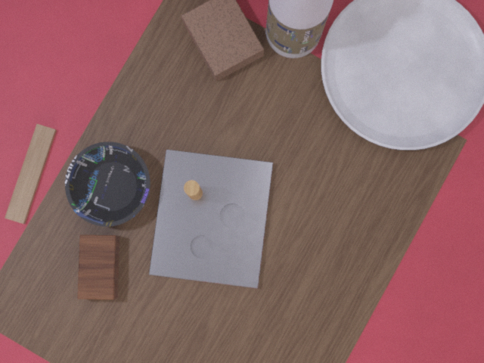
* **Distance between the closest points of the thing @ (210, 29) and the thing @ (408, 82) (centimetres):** 6
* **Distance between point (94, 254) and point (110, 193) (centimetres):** 7
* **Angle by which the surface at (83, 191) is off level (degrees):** 53
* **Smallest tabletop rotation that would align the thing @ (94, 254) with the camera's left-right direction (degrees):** 89
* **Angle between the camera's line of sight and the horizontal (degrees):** 84
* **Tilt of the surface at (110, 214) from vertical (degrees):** 37
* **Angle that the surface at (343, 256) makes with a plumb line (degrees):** 90
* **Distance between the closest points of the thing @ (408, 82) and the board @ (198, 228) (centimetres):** 8
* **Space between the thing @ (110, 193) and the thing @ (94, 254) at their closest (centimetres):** 1
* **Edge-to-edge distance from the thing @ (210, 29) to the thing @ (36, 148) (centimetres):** 17
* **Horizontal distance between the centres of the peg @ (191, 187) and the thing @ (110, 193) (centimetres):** 9
